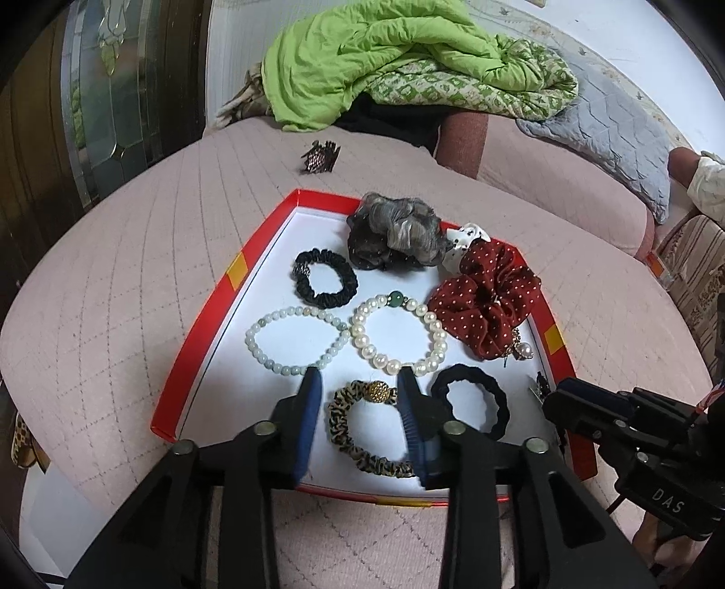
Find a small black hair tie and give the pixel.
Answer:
(324, 283)

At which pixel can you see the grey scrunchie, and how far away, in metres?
(394, 238), 0.197 metres

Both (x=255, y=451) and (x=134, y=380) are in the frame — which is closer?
(x=255, y=451)

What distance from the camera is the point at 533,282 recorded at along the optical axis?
193 millimetres

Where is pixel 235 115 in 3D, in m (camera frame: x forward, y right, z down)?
(0.589, -0.348, -0.525)

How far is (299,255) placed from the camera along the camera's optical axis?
0.733 feet

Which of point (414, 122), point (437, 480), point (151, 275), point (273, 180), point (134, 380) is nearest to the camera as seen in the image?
point (437, 480)

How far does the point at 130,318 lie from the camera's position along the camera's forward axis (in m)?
0.165

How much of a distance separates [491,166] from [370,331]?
591 millimetres

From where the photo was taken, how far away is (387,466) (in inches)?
4.96

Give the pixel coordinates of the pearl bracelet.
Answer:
(399, 331)

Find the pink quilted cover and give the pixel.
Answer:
[113,295]

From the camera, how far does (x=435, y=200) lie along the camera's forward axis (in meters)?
0.399

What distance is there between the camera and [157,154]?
0.655 meters

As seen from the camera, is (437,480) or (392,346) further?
(392,346)

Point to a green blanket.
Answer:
(363, 55)

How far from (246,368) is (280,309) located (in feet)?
0.167

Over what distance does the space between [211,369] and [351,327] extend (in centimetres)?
9.8

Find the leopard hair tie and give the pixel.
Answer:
[358,431]

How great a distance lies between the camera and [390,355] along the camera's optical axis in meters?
0.179

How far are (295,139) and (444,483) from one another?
593mm

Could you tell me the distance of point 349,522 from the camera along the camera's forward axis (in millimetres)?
113

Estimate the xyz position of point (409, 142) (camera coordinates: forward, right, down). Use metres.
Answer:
(0.596, 0.121, -0.397)
